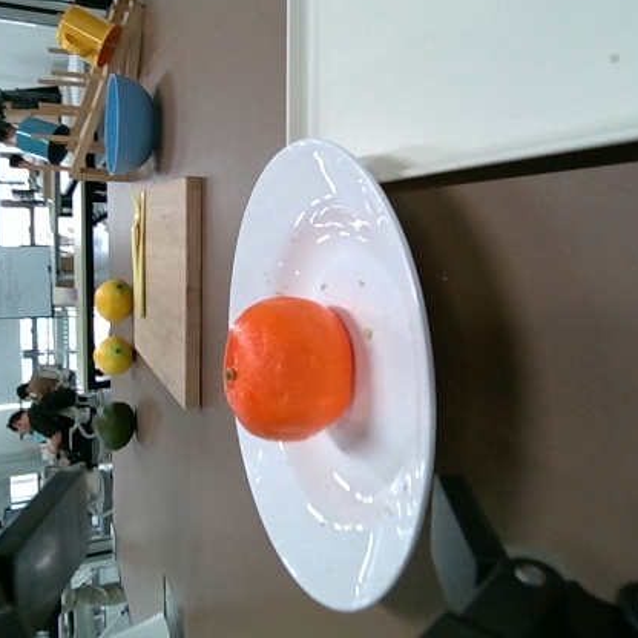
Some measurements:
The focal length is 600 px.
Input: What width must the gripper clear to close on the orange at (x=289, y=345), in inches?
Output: The orange at (x=289, y=345) is approximately 2.5 inches in width.
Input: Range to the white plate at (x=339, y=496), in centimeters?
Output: Along the camera's viewing axis, the white plate at (x=339, y=496) is 29.1 centimeters out.
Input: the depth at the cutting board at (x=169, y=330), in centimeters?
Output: Relative to the camera, the cutting board at (x=169, y=330) sits at a depth of 66.6 centimeters.
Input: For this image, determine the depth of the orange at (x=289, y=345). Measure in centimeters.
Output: From where the picture was taken, the orange at (x=289, y=345) is about 27.6 centimeters away.
